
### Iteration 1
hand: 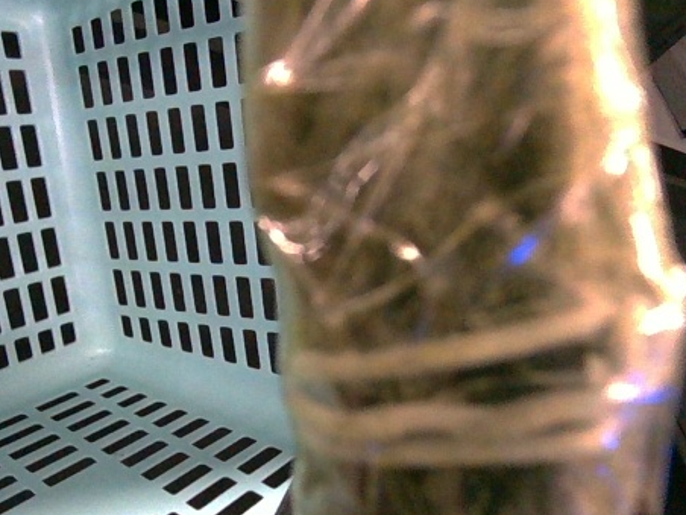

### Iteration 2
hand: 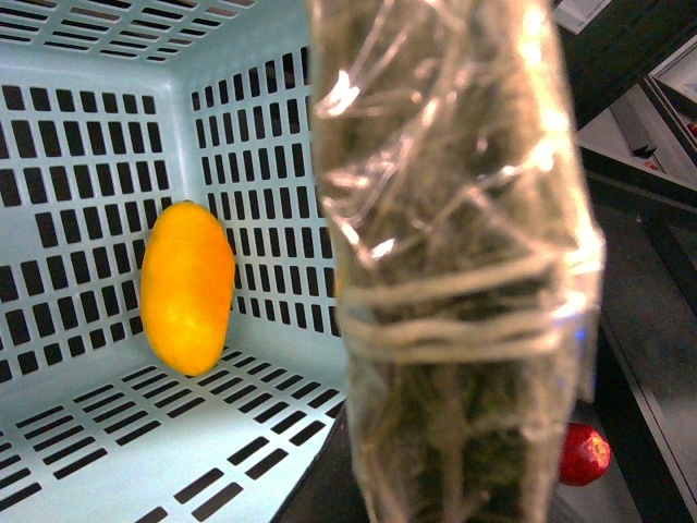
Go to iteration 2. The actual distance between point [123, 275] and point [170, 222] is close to 2.2 inches.
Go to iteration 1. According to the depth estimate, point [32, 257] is 12.4 inches from the camera.
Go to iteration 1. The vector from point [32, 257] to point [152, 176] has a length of 3.3 inches.
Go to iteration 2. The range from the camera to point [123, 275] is 12.0 inches.
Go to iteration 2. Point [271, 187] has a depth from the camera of 11.5 inches.
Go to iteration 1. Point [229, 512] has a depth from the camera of 9.2 inches.
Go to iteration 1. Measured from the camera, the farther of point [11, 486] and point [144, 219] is point [144, 219].
